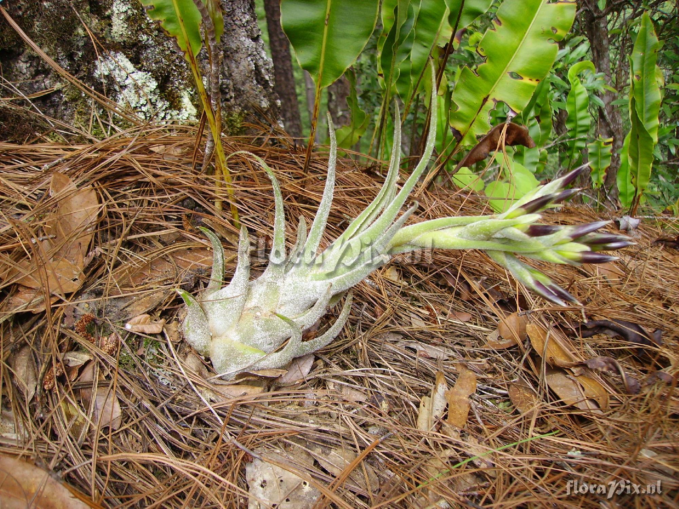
farther from viewpoint the dried brown leaf @ x=495, y=142 vs the dry curled leaf fragment @ x=460, y=397 - The dried brown leaf
est. distance the dry curled leaf fragment @ x=460, y=397 to the green plant stem @ x=482, y=455 - 35 mm
deeper of the tillandsia seleriana plant @ x=360, y=251 and the surface at x=144, y=287 - The surface at x=144, y=287
depth to the surface at x=350, y=402 - 260 mm
nearer item, the surface at x=188, y=433 vs the surface at x=123, y=307 - The surface at x=188, y=433
the green plant stem @ x=482, y=455 distance to camera - 242 mm
